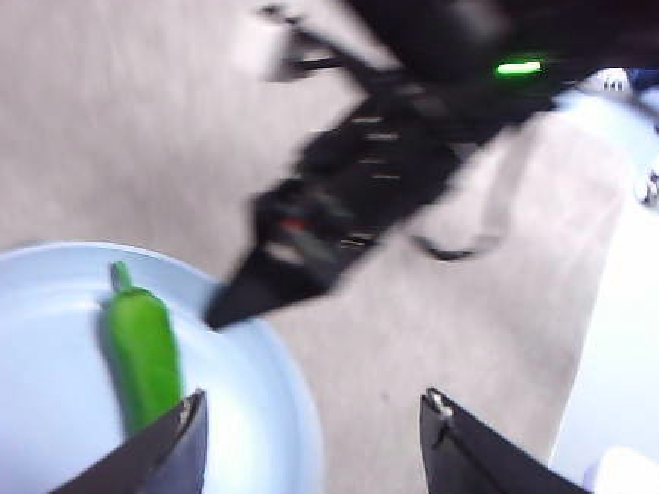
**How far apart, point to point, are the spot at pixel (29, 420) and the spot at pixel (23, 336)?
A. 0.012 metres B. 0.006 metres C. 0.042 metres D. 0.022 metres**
C

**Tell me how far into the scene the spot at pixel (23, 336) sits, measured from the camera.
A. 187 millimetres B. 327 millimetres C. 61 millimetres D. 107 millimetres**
B

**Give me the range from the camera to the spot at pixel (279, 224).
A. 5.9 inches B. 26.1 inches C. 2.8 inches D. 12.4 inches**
D

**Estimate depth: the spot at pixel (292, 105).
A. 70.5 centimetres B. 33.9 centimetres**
A

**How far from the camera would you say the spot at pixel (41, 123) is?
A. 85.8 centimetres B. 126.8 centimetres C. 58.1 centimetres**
C

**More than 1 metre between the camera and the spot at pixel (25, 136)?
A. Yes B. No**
B

